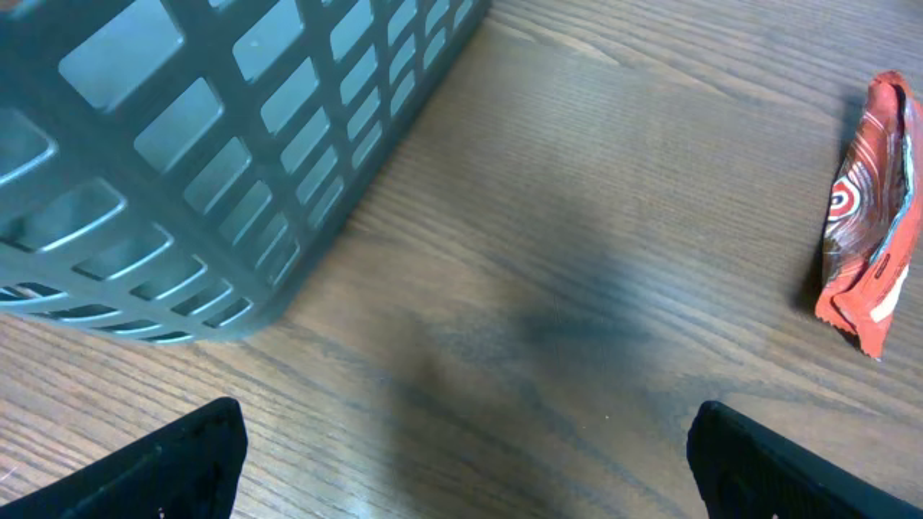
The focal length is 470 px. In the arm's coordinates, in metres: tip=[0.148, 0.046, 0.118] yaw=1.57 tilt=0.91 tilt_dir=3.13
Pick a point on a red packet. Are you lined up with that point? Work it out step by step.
Red packet: pixel (876, 202)
Spot straight below the gripper: (455, 460)
Gap right in the picture ~ 0.215 m
Gap up in the picture ~ 0.123 m
Picture right, in the arm's axes = (cos(yaw), sin(yaw)) = (cos(1.57), sin(1.57)) = (0.001, 1.000)
Picture up, in the arm's axes = (-sin(yaw), cos(yaw)) = (-1.000, 0.001)
Move = gap right * picture right + gap up * picture up = 0.215 * (0.001, 1.000) + 0.123 * (-1.000, 0.001) = (-0.123, 0.215) m
Target = tip + move = (0.148, 0.046) + (-0.123, 0.215) = (0.025, 0.261) m
Distance to move = sqrt((-0.123)**2 + 0.215**2) = 0.248 m
Lined up (within 0.02 m)? 0.248 >= 0.02, so no
